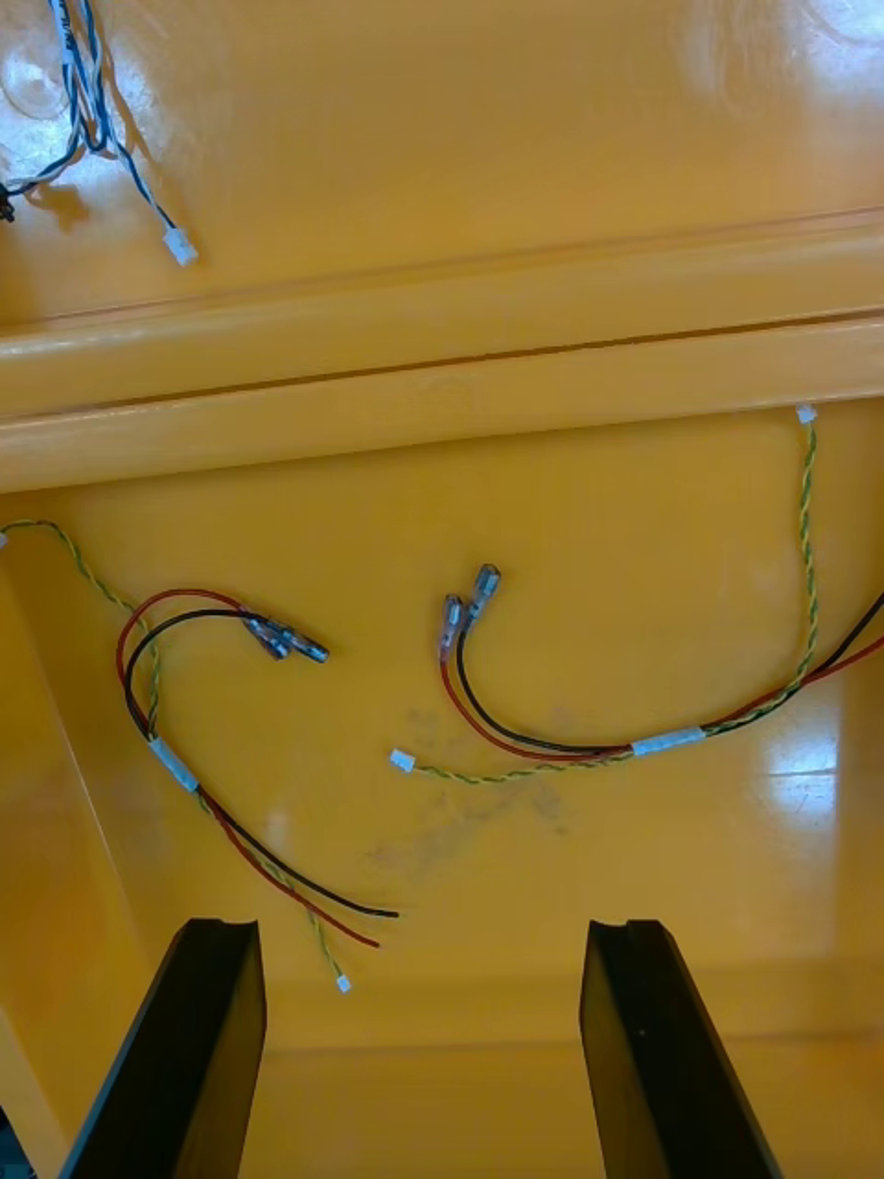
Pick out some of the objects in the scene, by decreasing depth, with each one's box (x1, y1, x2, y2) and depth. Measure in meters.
1. red and black wire harness: [116, 588, 400, 949], 0.232 m
2. red and black wire harness: [438, 566, 884, 765], 0.232 m
3. blue and white cable: [4, 0, 197, 265], 0.184 m

